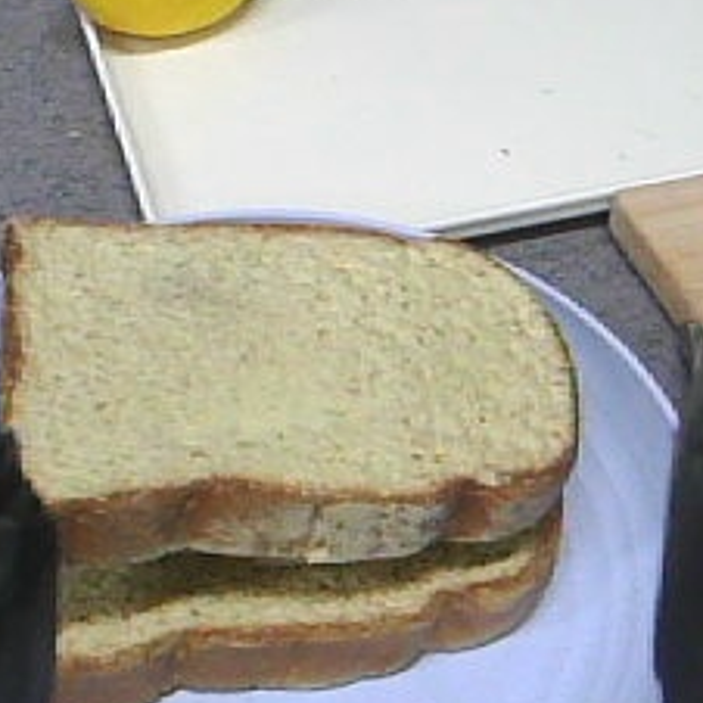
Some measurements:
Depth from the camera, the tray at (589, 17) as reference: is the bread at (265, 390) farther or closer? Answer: closer
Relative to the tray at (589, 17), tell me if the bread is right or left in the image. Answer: left
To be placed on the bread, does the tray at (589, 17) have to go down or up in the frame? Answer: down
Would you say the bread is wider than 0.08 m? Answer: Yes.
